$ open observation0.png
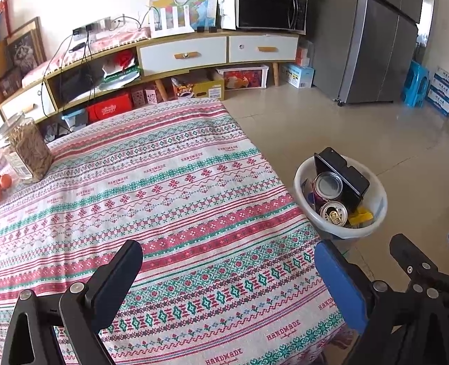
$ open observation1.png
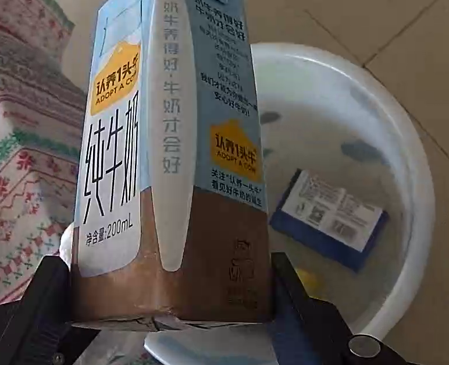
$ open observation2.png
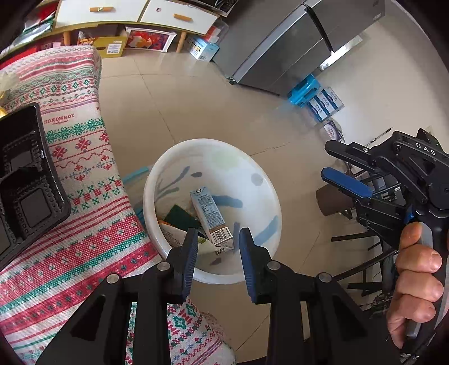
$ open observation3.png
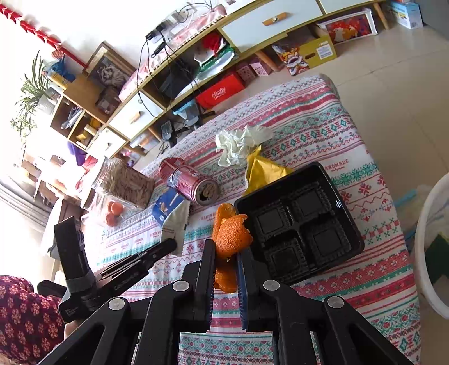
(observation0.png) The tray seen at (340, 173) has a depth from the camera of 31.8 cm.
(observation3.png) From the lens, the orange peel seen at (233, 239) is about 8.9 cm away.
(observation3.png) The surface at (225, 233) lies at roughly 9.3 cm from the camera.
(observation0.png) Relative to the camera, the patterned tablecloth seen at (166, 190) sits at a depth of 33.5 cm.
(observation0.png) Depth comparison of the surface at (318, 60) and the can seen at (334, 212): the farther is the surface at (318, 60).
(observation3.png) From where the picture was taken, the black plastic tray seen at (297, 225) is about 22.1 cm away.
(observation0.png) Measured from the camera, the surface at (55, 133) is 87.6 cm away.
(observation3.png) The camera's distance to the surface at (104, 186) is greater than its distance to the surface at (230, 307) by 17.7 cm.
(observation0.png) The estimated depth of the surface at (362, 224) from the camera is 34.7 cm.
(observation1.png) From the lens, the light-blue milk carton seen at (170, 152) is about 8.4 cm away.
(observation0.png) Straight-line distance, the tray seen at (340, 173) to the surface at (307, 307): 21.7 cm.
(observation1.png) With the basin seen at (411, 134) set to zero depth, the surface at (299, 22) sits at 38.7 cm.
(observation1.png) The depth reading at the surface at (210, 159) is 8.8 cm.
